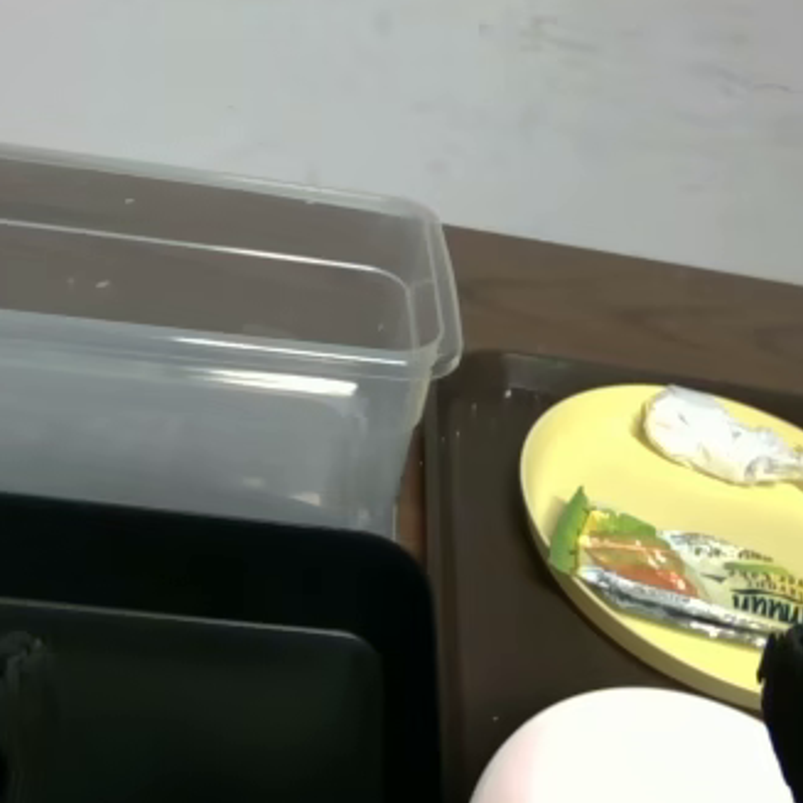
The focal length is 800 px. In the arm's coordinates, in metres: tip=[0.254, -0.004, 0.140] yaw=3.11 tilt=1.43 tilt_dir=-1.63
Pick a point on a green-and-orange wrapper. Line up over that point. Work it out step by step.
Green-and-orange wrapper: pixel (720, 590)
Going straight down, the gripper lands: below the image
Error right in the image ≈ 0.151 m
Error up in the image ≈ 0.155 m
Image right, in the arm's axes = (cos(yaw), sin(yaw)) = (cos(3.11), sin(3.11)) = (-1.000, 0.032)
Image up, in the arm's axes = (-sin(yaw), cos(yaw)) = (-0.032, -1.000)
Move = error right × image right + error up × image up = 0.151 × (-1.000, 0.032) + 0.155 × (-0.032, -1.000) = (-0.156, -0.150) m
Goal = tip + move = (0.254, -0.004) + (-0.156, -0.150) = (0.098, -0.154) m
Length of the move = √((-0.156)² + (-0.150)²) = 0.216 m
Lined up to begin with (within 0.02 m)? 0.216 ≥ 0.02, so no
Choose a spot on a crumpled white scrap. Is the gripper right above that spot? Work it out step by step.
Crumpled white scrap: pixel (733, 438)
Going straight down, the gripper lands: below the image
Error right in the image ≈ 0.183 m
Error up in the image ≈ 0.245 m
Image right, in the arm's axes = (cos(yaw), sin(yaw)) = (cos(3.11), sin(3.11)) = (-1.000, 0.032)
Image up, in the arm's axes = (-sin(yaw), cos(yaw)) = (-0.032, -1.000)
Move = error right × image right + error up × image up = 0.183 × (-1.000, 0.032) + 0.245 × (-0.032, -1.000) = (-0.191, -0.239) m
Goal = tip + move = (0.254, -0.004) + (-0.191, -0.239) = (0.063, -0.243) m
Length of the move = √((-0.191)² + (-0.239)²) = 0.306 m
Lined up (within 0.02 m)? 0.306 ≥ 0.02, so no
